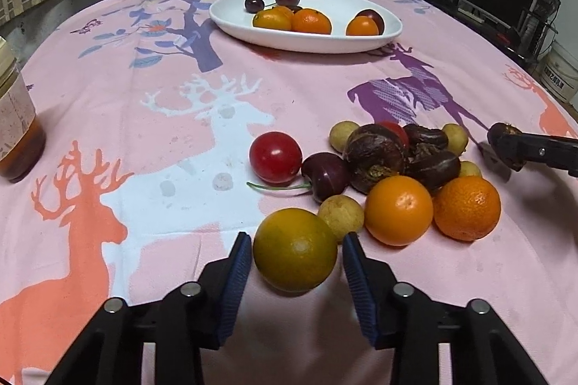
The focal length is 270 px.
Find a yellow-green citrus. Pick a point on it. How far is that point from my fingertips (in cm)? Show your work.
Where the fingertips would meet: pixel (295, 243), depth ~ 13.1 cm
Yellow-green citrus: pixel (295, 255), depth ~ 10.2 cm
Ahead = object depth - fingertip depth = 10.2 - 13.1 = -2.9 cm
Right of the fingertips ~ 0.0 cm
Down from the fingertips ~ -0.3 cm
Distance = sqrt(ahead**2 + right**2 + down**2) = sqrt((-2.9)**2 + 0.0**2 + (-0.3)**2) = 2.9 cm
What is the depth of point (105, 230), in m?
0.126
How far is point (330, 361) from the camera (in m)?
0.099
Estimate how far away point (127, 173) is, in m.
0.153
